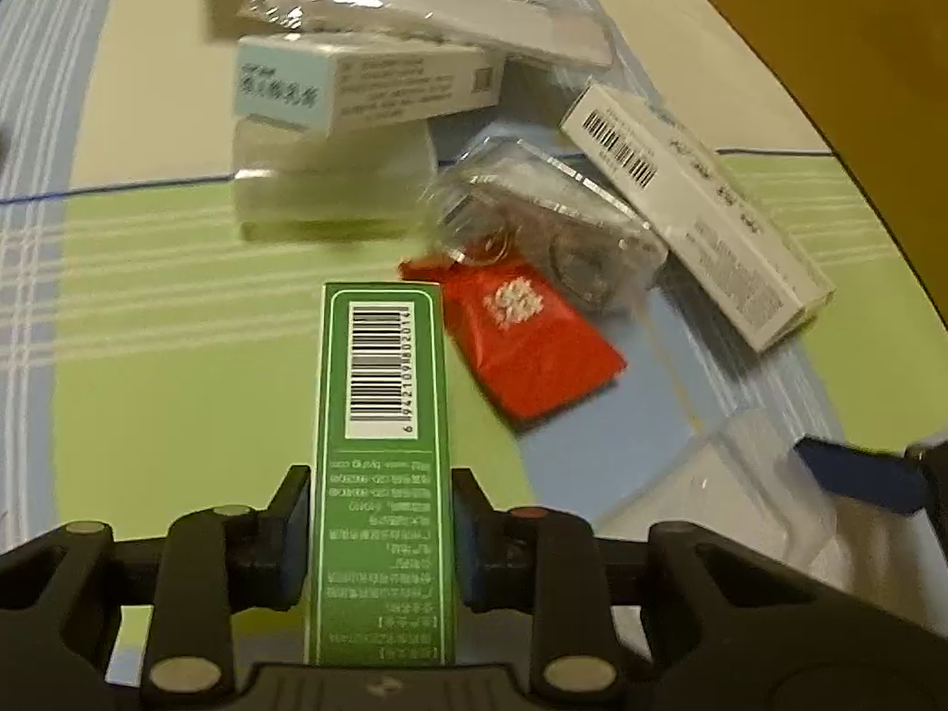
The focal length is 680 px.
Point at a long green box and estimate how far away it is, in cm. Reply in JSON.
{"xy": [380, 593], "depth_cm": 12.0}
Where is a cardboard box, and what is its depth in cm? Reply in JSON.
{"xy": [841, 6], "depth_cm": 28.7}
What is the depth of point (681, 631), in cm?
7.3
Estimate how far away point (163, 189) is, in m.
0.251
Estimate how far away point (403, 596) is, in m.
0.120
